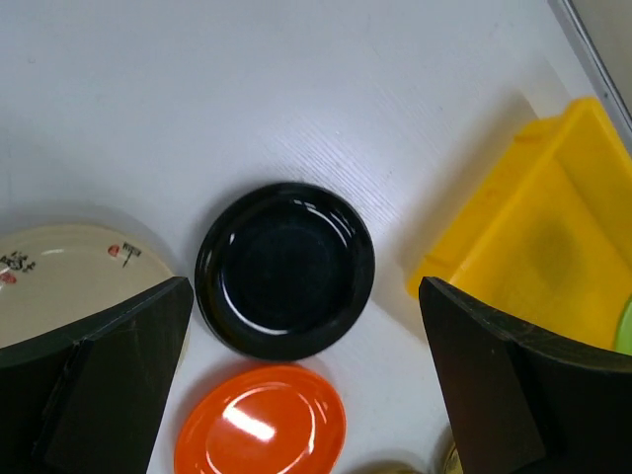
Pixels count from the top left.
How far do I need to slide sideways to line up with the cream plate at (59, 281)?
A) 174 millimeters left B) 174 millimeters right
A
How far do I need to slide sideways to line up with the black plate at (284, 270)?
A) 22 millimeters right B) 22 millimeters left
B
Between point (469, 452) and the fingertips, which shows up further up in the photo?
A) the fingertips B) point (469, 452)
A
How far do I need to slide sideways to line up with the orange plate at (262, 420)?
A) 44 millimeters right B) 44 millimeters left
B
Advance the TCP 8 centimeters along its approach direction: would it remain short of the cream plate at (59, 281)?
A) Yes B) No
B
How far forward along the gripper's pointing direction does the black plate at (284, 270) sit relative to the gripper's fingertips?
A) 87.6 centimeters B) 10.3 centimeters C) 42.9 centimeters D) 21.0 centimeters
B
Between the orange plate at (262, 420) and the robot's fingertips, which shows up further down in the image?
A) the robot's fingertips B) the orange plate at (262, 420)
B
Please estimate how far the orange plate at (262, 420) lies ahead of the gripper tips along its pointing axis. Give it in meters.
0.011 meters.
